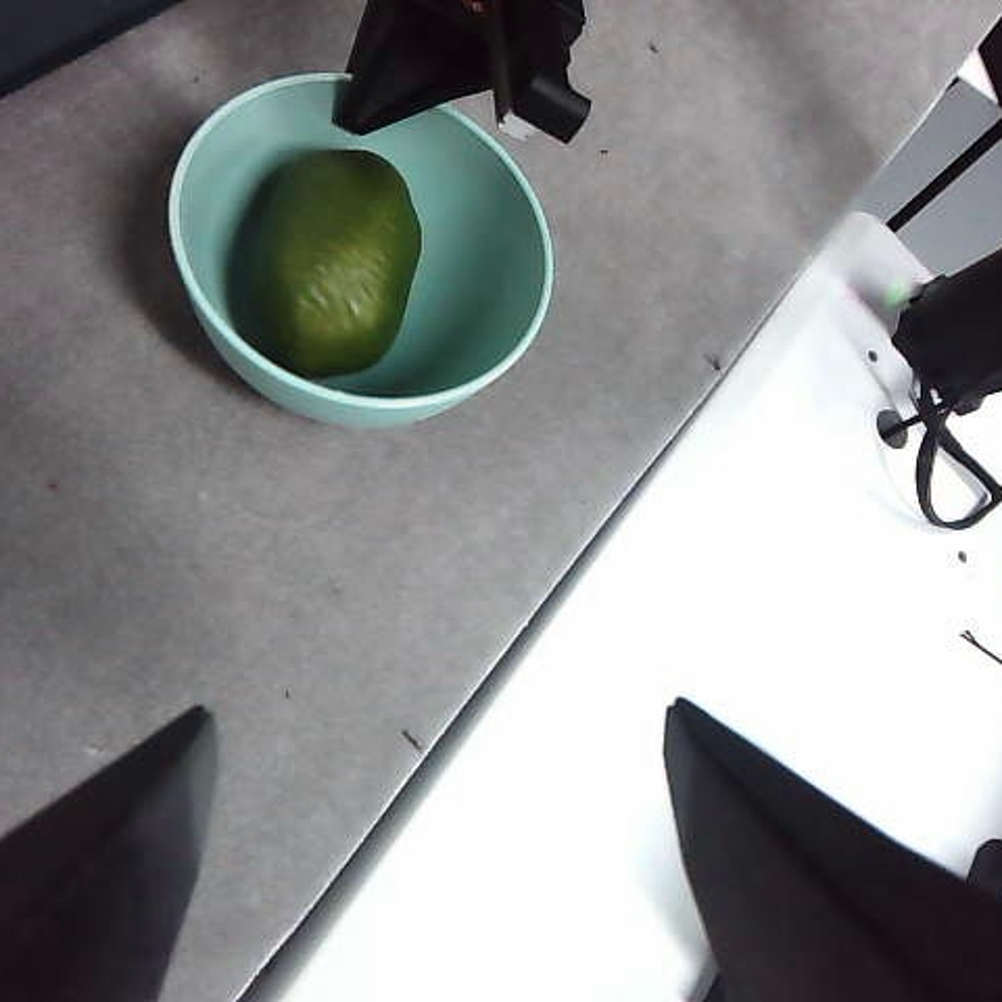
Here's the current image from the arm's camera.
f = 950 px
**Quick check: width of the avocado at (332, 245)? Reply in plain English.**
I'd estimate 6.0 cm.

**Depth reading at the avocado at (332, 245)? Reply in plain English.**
29.7 cm.

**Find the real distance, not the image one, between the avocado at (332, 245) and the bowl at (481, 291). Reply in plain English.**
~6.5 cm

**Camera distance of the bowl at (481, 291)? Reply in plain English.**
34.0 cm.

